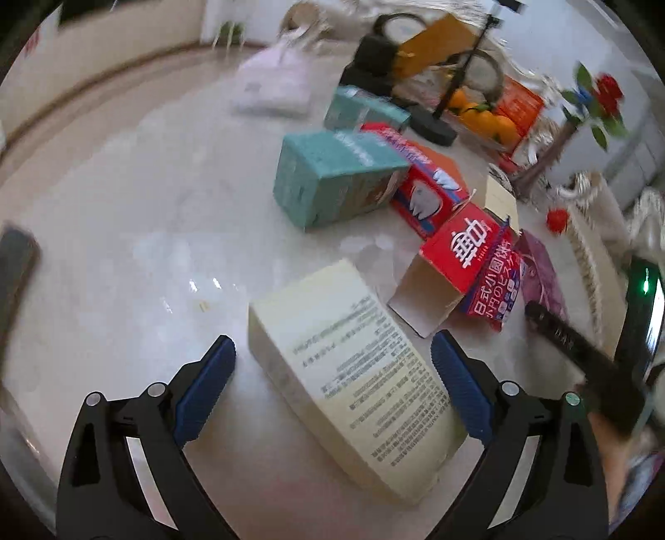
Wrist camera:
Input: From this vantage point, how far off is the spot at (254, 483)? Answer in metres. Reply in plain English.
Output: The distance from the camera to the spot at (254, 483) comes out to 0.082 metres.
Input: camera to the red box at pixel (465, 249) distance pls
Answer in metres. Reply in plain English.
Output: Measured from the camera, the red box at pixel (465, 249) is 0.137 metres away.
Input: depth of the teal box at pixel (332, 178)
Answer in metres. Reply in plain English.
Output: Measured from the camera, the teal box at pixel (332, 178) is 0.138 metres away.
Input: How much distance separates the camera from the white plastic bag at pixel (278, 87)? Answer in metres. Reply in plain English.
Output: The camera depth at the white plastic bag at pixel (278, 87) is 0.226 metres.
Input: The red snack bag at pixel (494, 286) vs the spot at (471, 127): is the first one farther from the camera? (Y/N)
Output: N
